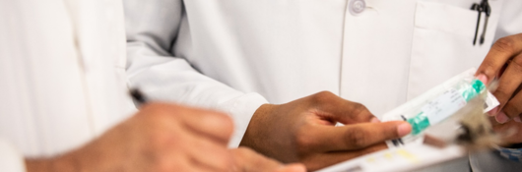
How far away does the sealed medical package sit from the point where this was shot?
About 621mm.
